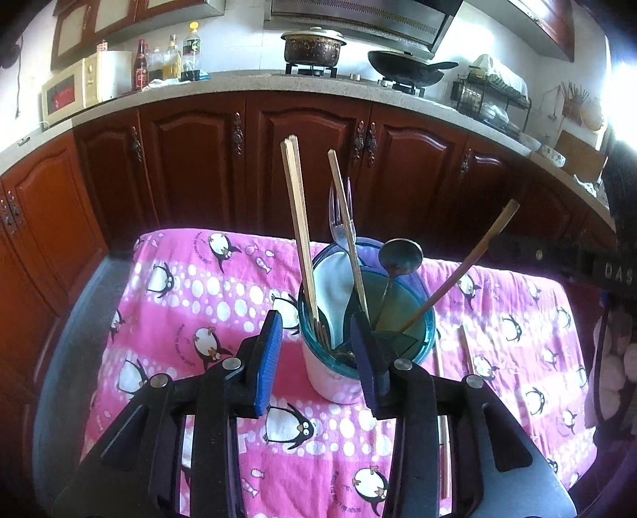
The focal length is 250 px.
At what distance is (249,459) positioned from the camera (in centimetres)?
17.7

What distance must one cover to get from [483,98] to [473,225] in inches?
28.25

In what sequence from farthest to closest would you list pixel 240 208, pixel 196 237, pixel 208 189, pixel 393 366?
pixel 240 208 → pixel 208 189 → pixel 196 237 → pixel 393 366

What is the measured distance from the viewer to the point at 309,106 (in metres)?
0.659

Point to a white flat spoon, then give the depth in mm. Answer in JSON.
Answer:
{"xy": [333, 287], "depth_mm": 223}

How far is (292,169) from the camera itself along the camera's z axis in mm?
143

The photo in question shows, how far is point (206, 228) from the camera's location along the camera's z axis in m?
0.940

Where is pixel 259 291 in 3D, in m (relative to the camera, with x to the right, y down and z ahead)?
(-0.075, 0.041, 0.322)

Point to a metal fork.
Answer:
[339,219]

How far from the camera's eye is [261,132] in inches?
27.75

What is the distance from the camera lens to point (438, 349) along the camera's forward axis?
0.296 m

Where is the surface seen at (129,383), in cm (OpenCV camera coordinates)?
(-22.1, 14.7, 20.2)

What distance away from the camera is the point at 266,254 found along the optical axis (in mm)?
338

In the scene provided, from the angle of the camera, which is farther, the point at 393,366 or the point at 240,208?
the point at 240,208

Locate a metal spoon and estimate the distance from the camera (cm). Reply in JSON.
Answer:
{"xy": [400, 257], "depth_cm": 20.5}

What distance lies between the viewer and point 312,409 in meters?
0.231

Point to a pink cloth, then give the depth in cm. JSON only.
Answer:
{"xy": [191, 303], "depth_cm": 29.1}

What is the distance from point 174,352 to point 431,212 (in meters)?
1.012

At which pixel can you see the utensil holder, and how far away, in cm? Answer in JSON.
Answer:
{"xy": [339, 383], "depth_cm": 17.9}

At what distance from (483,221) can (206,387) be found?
126.9 centimetres

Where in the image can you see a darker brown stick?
(470, 263)

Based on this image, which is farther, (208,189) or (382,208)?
(382,208)

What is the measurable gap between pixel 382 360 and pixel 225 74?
1.338 m
